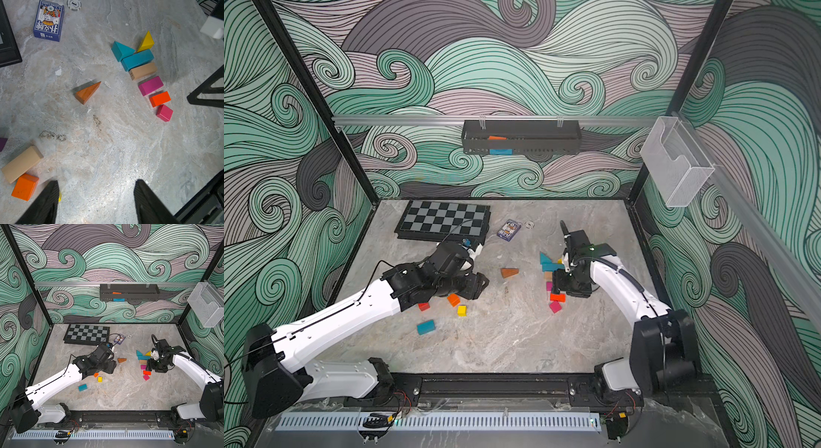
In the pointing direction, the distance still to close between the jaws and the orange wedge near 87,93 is 19.5 centimetres.
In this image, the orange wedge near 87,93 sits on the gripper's left.
